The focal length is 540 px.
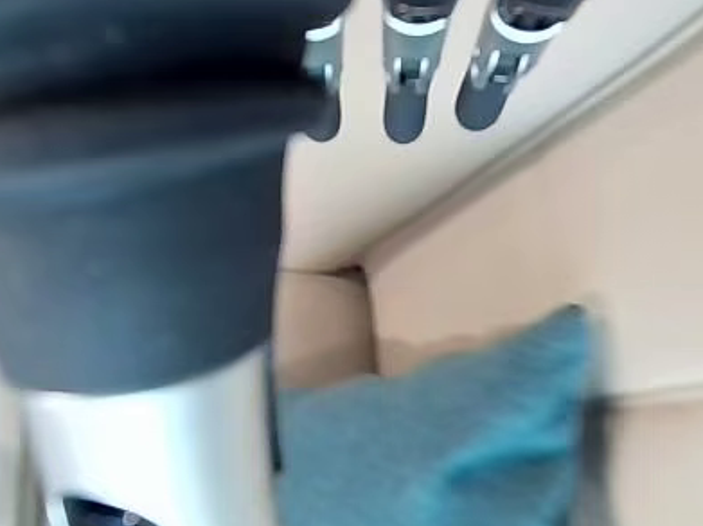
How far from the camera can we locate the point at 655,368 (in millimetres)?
320

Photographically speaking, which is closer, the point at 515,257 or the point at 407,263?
the point at 515,257

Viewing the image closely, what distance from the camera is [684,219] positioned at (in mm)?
305

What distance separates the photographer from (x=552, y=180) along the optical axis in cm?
39.4

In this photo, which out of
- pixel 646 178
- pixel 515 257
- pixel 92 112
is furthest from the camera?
pixel 515 257

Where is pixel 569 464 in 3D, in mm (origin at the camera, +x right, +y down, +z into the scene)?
(129, 120, 328)

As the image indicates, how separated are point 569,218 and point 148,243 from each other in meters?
0.37

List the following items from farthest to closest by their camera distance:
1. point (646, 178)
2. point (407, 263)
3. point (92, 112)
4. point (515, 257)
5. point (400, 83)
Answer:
1. point (407, 263)
2. point (515, 257)
3. point (646, 178)
4. point (400, 83)
5. point (92, 112)

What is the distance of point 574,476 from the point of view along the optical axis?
13.01 inches

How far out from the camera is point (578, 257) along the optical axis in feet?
1.22

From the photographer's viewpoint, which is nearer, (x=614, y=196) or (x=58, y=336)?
(x=58, y=336)

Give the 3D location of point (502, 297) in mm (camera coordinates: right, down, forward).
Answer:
(121, 27, 441)

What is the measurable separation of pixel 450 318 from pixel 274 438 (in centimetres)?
45.6

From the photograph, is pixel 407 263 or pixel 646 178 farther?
pixel 407 263

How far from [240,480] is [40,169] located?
3.9 centimetres

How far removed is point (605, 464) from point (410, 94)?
11.47 inches

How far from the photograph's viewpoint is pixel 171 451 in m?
0.06

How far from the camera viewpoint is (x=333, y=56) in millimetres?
146

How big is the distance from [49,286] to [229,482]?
0.093ft

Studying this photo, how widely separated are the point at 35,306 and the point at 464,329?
0.46 metres

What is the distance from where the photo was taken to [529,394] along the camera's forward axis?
32.7 centimetres

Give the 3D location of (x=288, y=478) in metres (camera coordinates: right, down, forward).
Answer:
(-0.048, 0.165, 0.410)

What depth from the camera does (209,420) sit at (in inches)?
2.26
